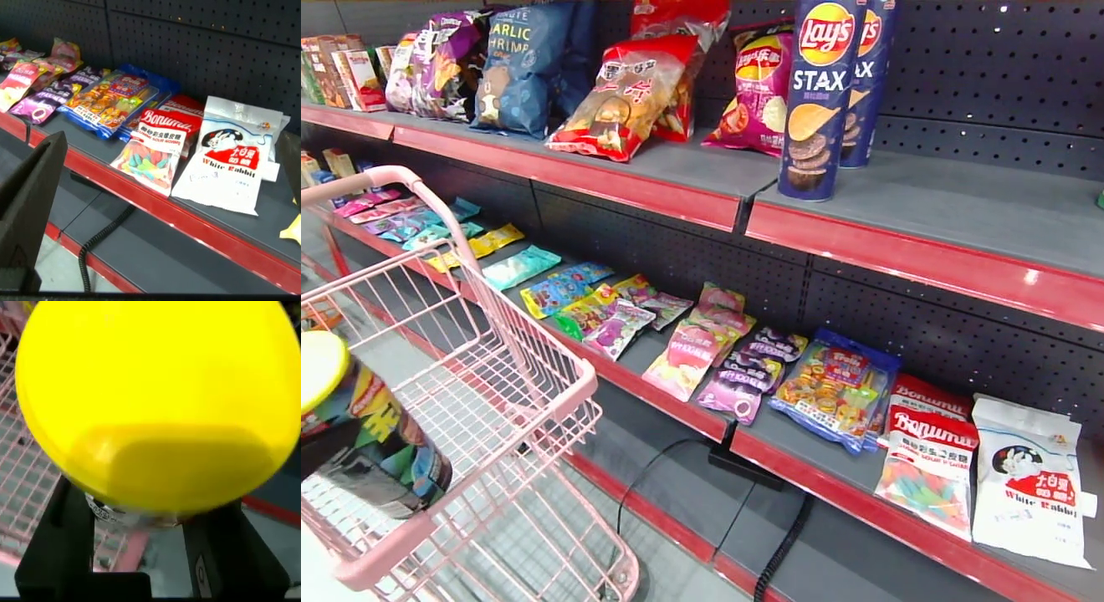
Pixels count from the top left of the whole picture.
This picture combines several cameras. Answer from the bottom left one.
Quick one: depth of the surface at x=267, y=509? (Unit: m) 0.903 meters
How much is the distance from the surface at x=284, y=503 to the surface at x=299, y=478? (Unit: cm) 10.1 centimeters
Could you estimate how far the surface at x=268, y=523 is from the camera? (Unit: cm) 96.4 centimeters
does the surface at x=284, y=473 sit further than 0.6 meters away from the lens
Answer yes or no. Yes
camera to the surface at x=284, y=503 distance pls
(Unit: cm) 90.4 centimeters
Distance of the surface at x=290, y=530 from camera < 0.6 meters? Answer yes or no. No
